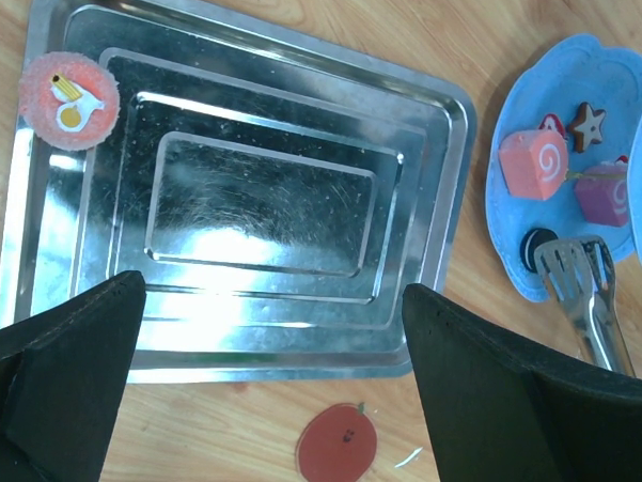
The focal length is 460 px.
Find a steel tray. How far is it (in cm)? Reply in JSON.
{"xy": [267, 188], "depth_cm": 34.5}
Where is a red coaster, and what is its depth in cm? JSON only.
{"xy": [337, 444], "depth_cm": 41.0}
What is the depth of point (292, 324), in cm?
37.3
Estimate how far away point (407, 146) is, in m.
0.39
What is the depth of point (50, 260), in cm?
29.4
